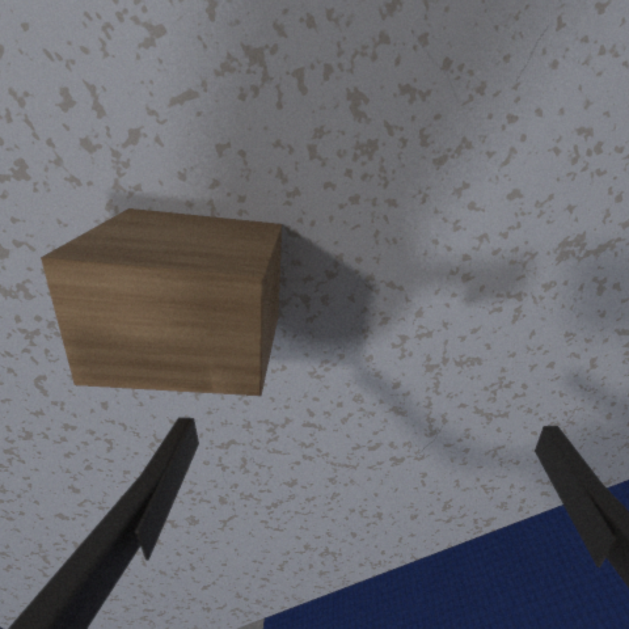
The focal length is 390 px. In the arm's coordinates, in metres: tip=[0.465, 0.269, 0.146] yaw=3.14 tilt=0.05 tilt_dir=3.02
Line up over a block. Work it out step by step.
Block: at (168, 302)
Spot straight below the gripper: (352, 305)
Error right in the image: about -0.064 m
Error up in the image: about 0.033 m
Image right, in the arm's axes = (cos(yaw), sin(yaw)) = (cos(3.14), sin(3.14)) = (-1.000, 0.002)
Image up, in the arm's axes = (-sin(yaw), cos(yaw)) = (-0.002, -1.000)
Move = error right * image right + error up * image up = -0.064 * (-1.000, 0.002) + 0.033 * (-0.002, -1.000) = (0.064, -0.033) m
Target = tip + move = (0.465, 0.269) + (0.064, -0.033) = (0.529, 0.236) m
Distance to move = sqrt(0.064^2 + (-0.033)^2) = 0.072 m
Lined up before moving (within 0.02 m)? 0.072 >= 0.02, so no
